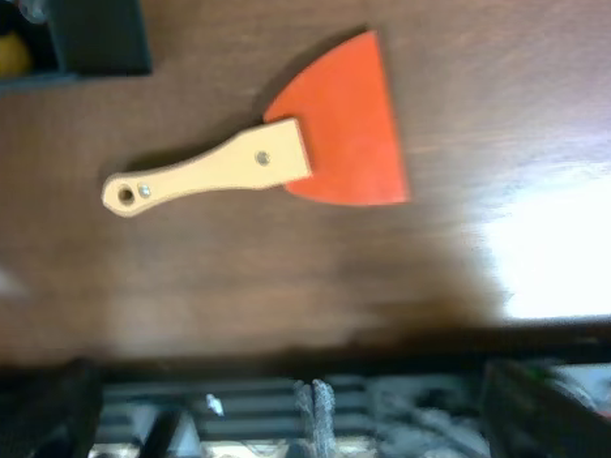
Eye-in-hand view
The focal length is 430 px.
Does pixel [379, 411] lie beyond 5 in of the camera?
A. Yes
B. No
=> A
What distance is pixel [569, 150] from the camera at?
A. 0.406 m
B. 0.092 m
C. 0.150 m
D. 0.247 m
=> D
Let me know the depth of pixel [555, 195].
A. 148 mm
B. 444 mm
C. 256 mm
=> C
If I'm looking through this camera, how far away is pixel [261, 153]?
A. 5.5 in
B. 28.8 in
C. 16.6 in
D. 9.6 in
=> D
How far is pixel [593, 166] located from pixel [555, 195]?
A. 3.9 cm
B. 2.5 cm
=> B
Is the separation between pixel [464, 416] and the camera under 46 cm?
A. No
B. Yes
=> B
